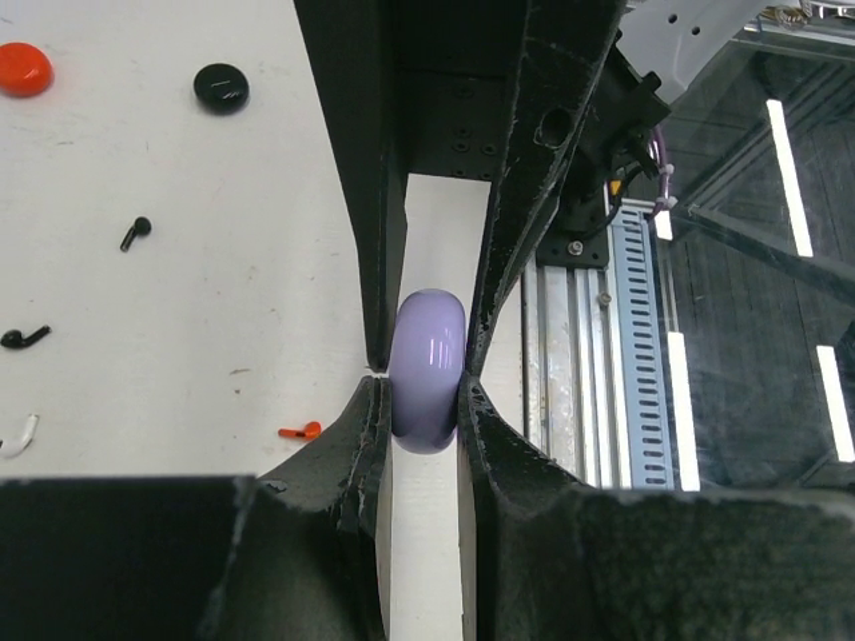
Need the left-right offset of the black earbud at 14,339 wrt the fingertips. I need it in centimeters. About 31.6 cm left.
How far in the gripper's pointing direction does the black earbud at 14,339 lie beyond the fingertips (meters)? The black earbud at 14,339 is 0.157 m ahead.
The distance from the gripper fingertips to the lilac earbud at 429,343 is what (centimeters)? 1.6 cm in a straight line.
